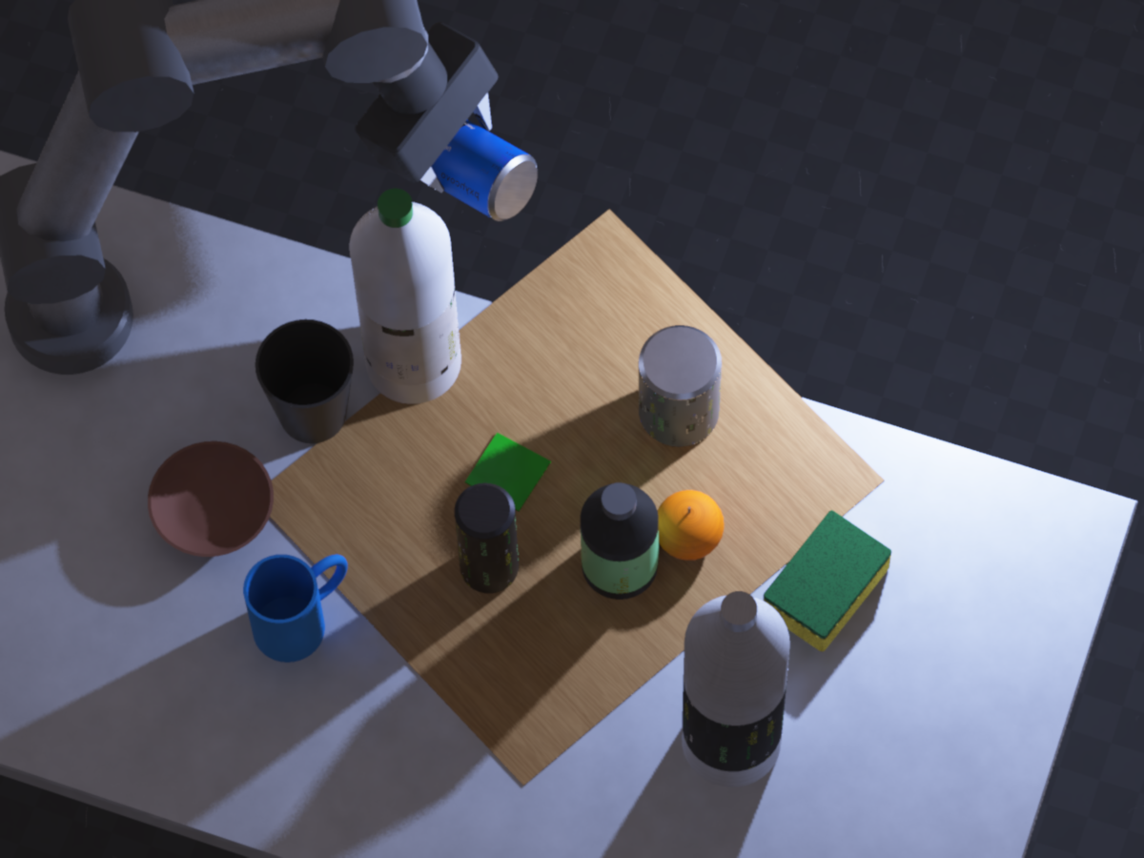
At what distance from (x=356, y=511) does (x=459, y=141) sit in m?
0.35

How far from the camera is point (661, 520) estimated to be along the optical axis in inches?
144.90

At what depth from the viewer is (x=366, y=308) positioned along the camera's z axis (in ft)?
11.93

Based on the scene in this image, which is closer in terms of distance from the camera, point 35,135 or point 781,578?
point 781,578

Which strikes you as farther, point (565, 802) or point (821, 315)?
point (821, 315)

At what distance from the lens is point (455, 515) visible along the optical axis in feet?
11.79

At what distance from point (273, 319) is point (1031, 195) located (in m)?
1.09

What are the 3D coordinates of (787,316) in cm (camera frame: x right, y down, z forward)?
(23.6, -12.3, 450.1)

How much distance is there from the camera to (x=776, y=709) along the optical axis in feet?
11.48

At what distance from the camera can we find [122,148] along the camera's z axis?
11.480ft

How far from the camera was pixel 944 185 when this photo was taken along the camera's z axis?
4.57 meters

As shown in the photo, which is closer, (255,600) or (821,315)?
(255,600)

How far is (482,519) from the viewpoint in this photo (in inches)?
141.31

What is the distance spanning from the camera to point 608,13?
466.3cm

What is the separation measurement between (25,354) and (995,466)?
89.5 centimetres

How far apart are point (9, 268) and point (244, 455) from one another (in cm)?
28.1

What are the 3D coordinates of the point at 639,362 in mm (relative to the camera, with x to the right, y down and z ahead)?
(60, -59, 3680)
